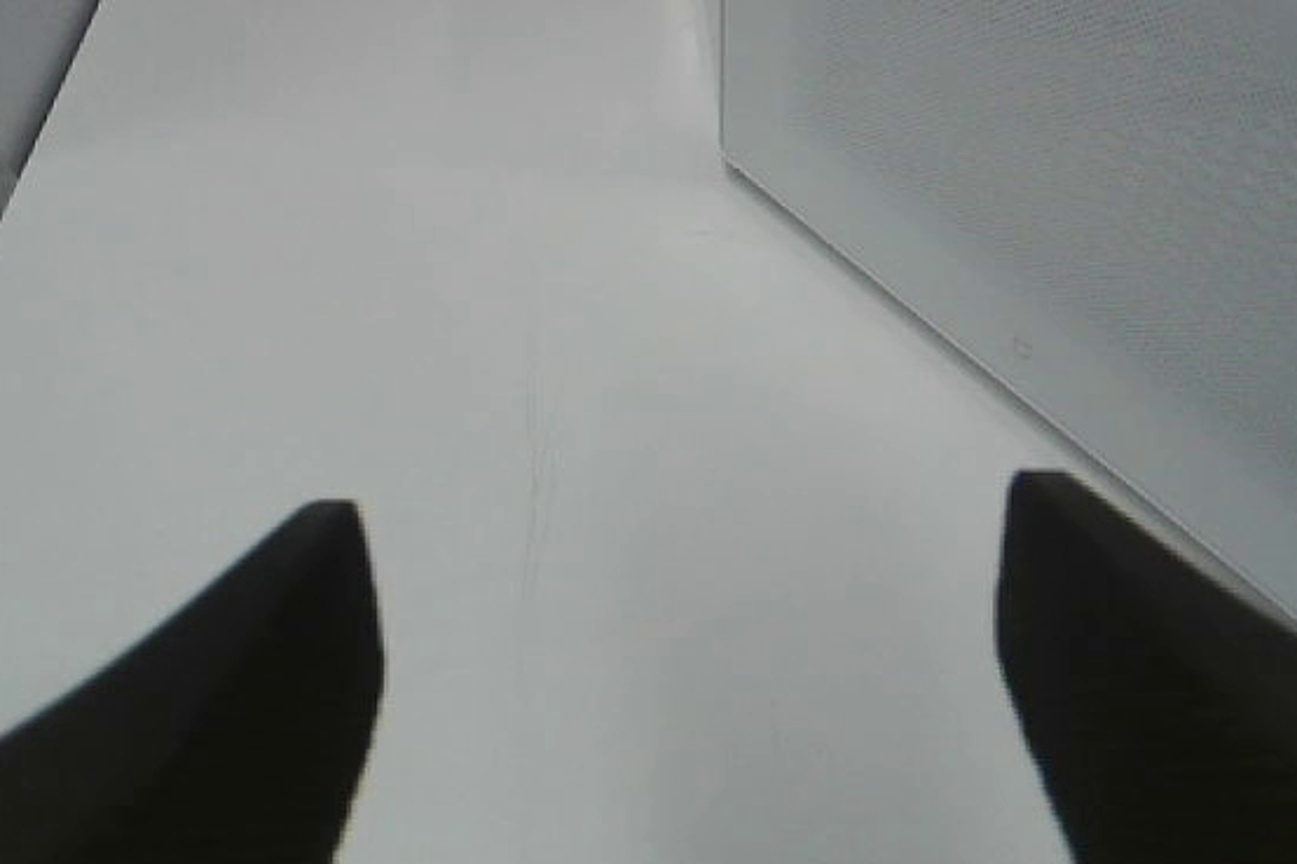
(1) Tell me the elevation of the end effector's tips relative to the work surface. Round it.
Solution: 28 cm.
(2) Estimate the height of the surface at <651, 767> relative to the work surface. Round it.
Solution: 0 cm.
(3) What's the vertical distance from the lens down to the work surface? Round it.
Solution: 39 cm.
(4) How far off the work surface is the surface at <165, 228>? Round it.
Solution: 0 cm.
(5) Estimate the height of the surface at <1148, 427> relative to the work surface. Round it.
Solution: 5 cm.
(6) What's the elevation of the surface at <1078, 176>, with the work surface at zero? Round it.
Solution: 13 cm.
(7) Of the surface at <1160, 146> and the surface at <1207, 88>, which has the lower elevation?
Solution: The surface at <1160, 146>.
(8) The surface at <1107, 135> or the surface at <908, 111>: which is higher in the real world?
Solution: The surface at <1107, 135>.
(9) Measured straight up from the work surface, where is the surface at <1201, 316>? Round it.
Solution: 11 cm.
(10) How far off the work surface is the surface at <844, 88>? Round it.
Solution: 10 cm.
